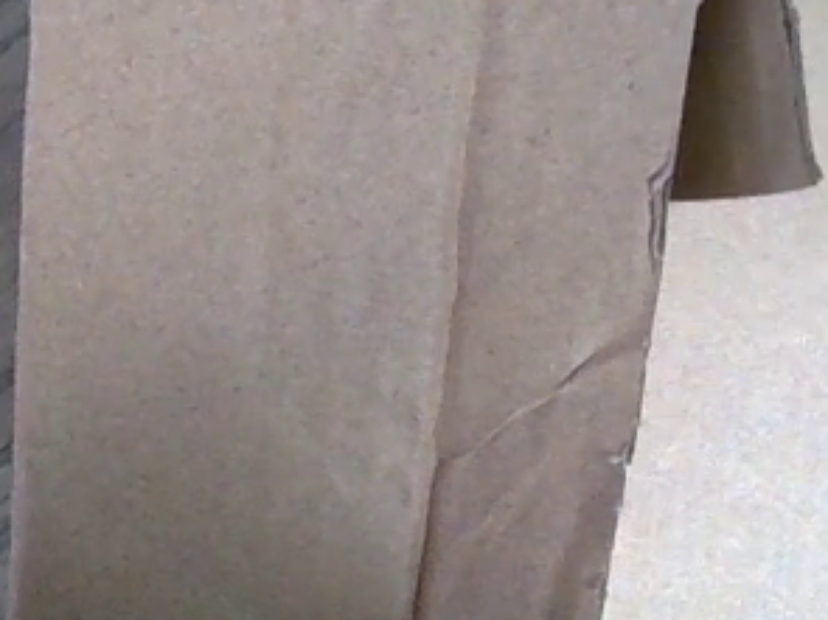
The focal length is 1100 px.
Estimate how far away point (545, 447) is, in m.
0.084
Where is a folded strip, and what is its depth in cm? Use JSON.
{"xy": [312, 318], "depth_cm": 8.2}
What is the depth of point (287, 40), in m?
0.079
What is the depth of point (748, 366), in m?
0.180
